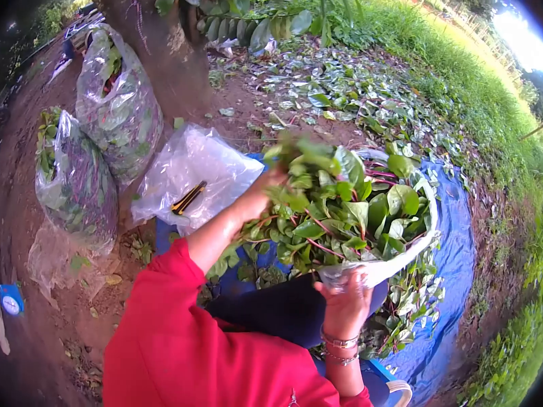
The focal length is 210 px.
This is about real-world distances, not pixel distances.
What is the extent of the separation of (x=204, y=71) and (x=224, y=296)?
85.6 centimetres

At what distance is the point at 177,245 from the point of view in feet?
0.987

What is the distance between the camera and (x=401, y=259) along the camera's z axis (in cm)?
29.7

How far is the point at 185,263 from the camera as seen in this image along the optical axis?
0.291m

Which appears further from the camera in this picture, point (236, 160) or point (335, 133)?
point (335, 133)

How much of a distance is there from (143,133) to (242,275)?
0.573 meters

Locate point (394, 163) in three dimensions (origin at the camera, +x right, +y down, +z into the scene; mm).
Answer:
(228, -76, 336)

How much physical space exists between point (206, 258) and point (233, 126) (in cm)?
63.9

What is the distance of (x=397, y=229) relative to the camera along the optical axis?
0.348 m

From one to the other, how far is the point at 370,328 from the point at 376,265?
0.683 meters

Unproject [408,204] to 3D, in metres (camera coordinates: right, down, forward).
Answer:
(0.254, 0.001, 0.329)

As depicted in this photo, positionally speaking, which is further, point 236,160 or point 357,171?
point 236,160

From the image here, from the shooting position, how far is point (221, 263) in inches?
14.30

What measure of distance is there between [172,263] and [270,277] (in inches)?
18.79

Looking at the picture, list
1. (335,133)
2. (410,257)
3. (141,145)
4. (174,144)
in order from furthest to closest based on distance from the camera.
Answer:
(335,133) > (174,144) > (141,145) > (410,257)

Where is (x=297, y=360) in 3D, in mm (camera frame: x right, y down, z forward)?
(38, 221, 232)

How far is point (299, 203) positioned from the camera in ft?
0.998

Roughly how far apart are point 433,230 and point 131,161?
88.4cm

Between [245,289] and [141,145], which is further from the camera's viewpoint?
[245,289]

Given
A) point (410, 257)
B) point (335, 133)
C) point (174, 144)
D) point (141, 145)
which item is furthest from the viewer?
point (335, 133)

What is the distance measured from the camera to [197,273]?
0.298 m

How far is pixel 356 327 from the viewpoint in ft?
0.818

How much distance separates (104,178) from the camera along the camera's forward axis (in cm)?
51.9
